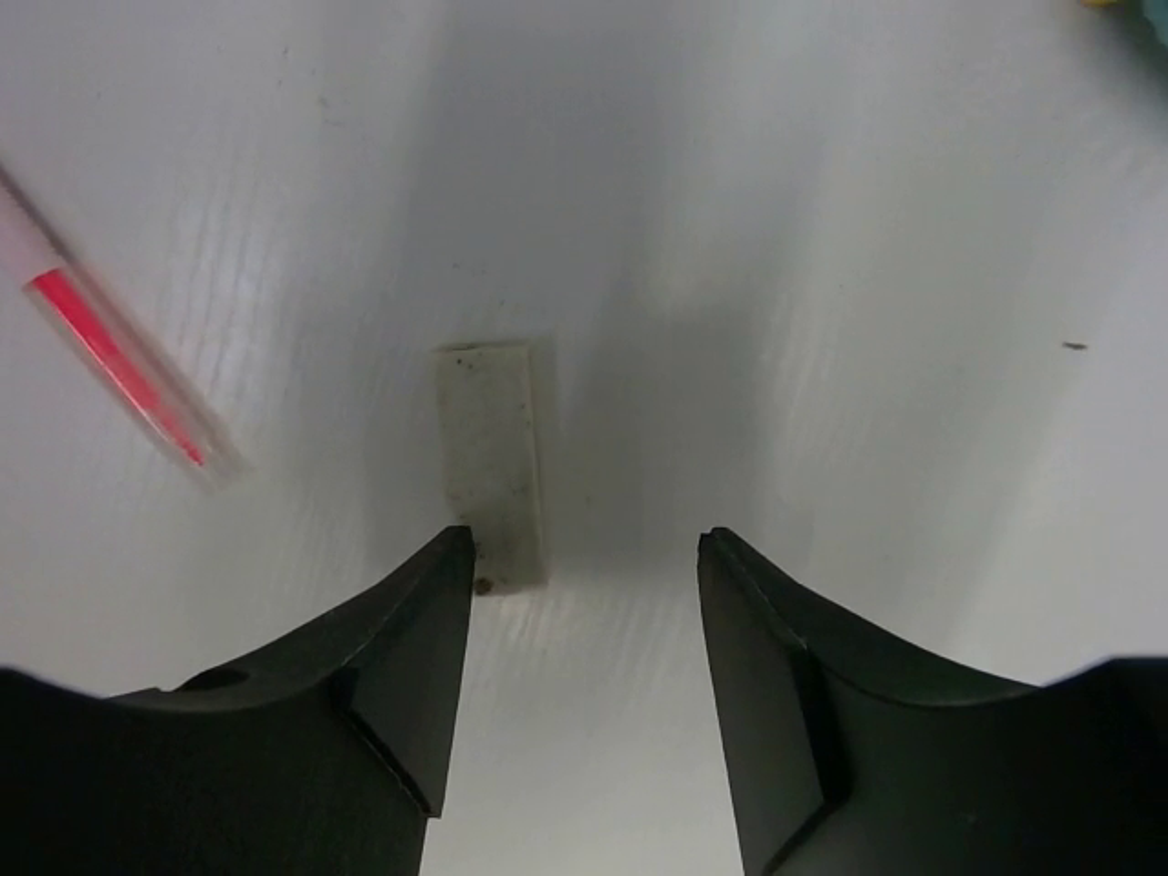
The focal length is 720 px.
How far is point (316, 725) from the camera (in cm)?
6.5
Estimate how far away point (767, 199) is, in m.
0.149
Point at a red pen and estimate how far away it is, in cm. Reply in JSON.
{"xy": [112, 347], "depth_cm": 14.6}
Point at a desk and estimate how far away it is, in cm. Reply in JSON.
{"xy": [876, 221], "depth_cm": 15.2}
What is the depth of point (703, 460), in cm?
16.2
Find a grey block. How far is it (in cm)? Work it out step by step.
Pixel: (493, 464)
Opposite edges: (481, 343), (499, 594)
Span in the image = √((499 − 481)² + (594 − 343)²) = 252 px
True span ≈ 5.4 cm
Distance from the camera = focal length × true span / span in the image = 720 × 5.4 / 252 = 15.4 cm
